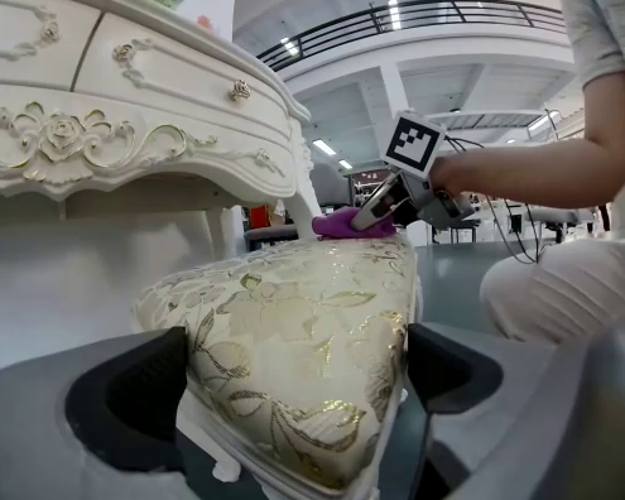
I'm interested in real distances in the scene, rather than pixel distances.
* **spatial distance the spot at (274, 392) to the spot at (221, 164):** 24.8 cm.
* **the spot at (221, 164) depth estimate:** 21.7 cm.
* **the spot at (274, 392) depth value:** 6.3 cm.
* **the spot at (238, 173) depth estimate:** 24.1 cm.
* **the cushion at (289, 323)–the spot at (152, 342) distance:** 7.4 cm.
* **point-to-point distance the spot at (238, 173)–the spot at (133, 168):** 13.6 cm.
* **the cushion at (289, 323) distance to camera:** 9.3 cm.
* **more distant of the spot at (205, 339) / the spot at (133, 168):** The spot at (133, 168).
